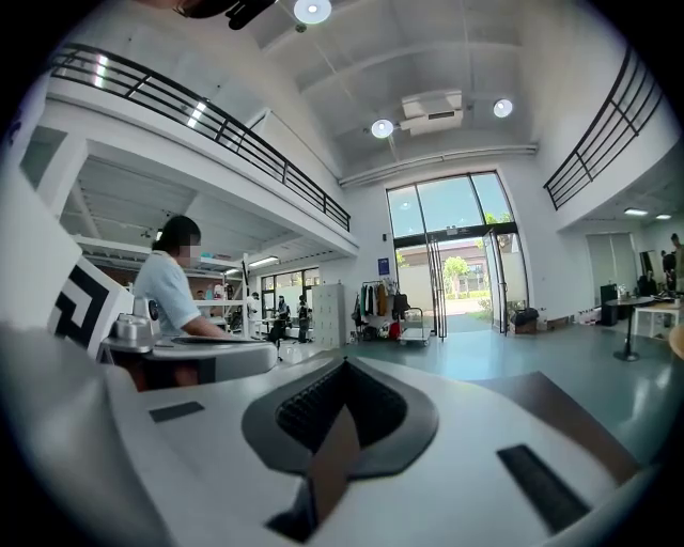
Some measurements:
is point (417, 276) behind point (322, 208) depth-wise Yep.
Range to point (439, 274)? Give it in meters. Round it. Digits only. 3.8
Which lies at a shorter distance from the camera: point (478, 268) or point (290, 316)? point (478, 268)
